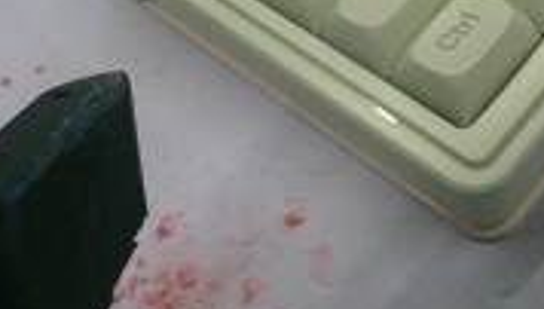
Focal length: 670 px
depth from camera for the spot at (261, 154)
about 15.6 cm
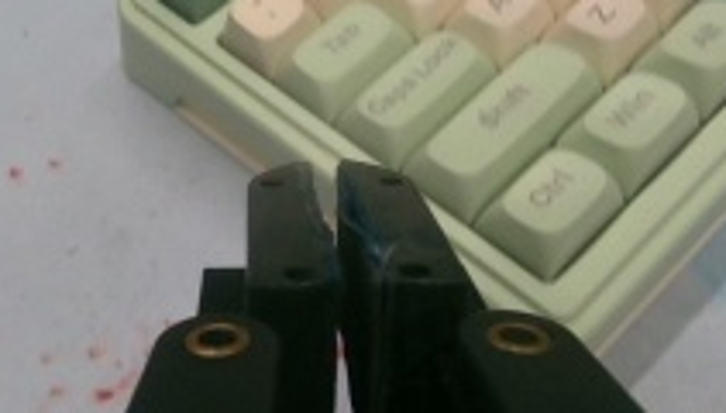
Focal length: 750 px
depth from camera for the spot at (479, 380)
about 7.4 cm
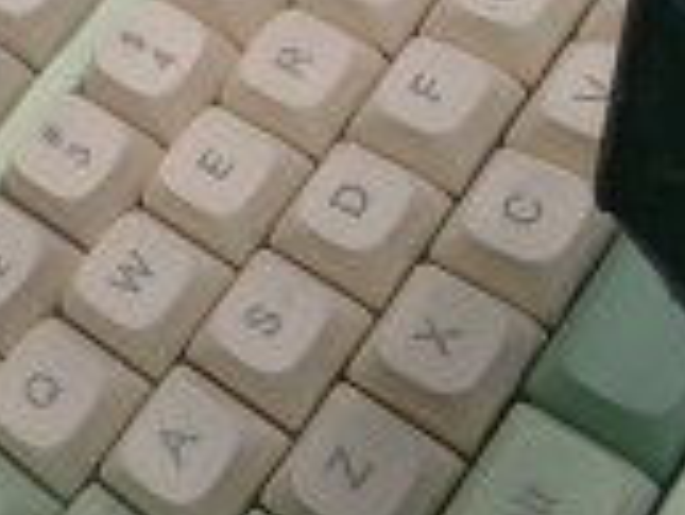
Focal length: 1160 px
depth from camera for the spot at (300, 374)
about 14.5 cm
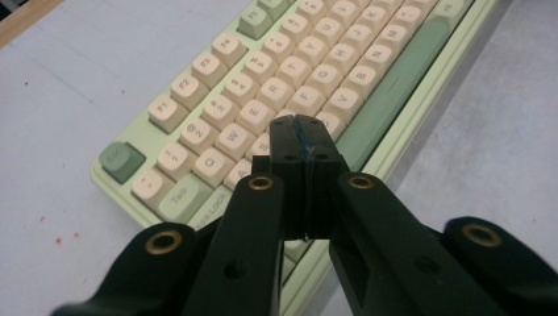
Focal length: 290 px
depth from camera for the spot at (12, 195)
about 20.3 cm
